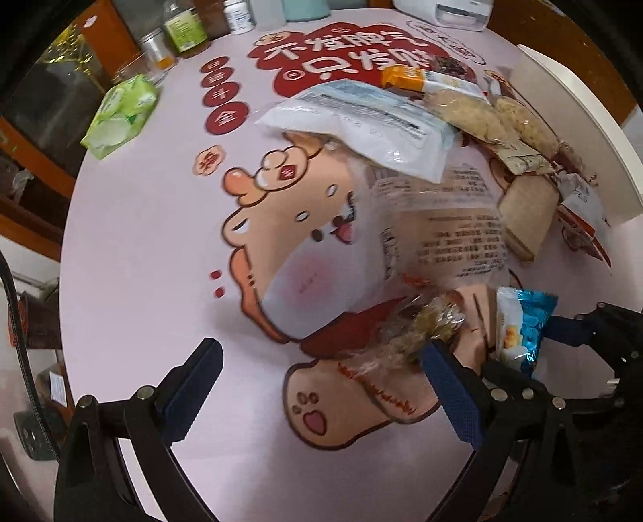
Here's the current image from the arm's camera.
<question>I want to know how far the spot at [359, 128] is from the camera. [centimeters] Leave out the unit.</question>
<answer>14.9</answer>
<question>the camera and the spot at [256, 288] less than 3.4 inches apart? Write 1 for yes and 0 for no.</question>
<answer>0</answer>
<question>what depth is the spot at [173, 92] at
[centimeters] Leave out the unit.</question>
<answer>27.4</answer>
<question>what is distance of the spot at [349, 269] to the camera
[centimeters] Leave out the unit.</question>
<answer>17.2</answer>
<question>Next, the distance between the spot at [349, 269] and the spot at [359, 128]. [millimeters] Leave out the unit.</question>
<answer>101</answer>
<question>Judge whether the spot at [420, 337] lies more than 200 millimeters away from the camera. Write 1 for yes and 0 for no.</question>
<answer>0</answer>
